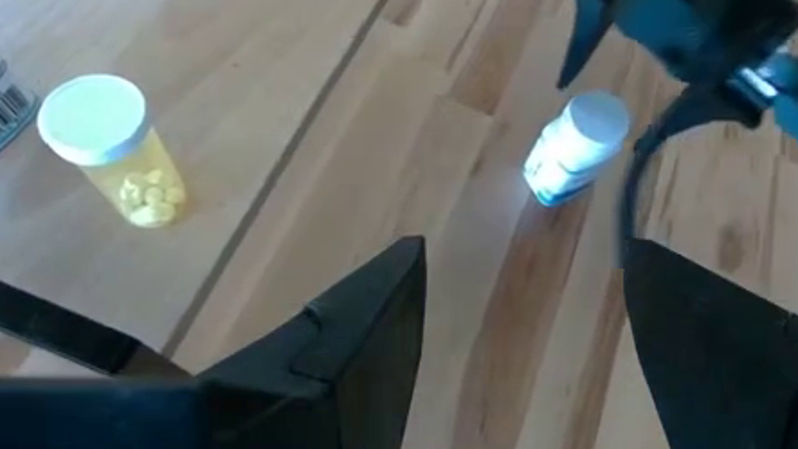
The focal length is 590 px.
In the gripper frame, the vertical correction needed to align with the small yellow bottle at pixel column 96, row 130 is 0.01 m up.
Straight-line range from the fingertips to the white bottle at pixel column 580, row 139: 0.24 m.
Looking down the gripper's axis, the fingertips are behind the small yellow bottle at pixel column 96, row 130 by 0.05 m.
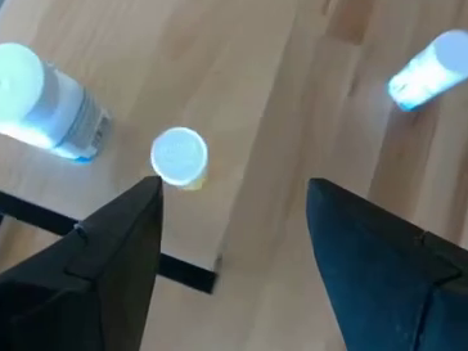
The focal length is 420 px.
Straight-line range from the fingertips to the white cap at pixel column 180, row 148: 0.09 m.
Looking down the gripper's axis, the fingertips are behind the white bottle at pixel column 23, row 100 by 0.08 m.
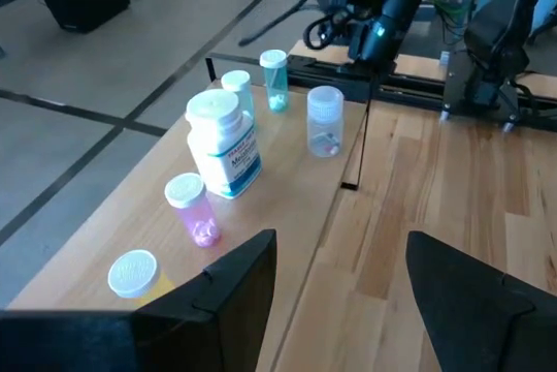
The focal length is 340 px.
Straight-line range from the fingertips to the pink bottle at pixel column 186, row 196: 0.15 m.
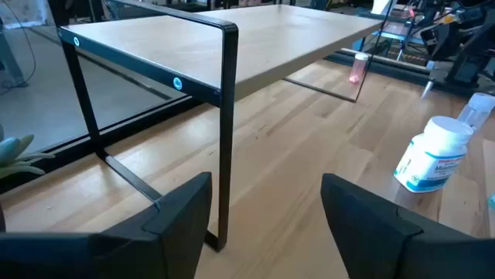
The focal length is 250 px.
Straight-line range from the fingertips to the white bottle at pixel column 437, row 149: 0.24 m.
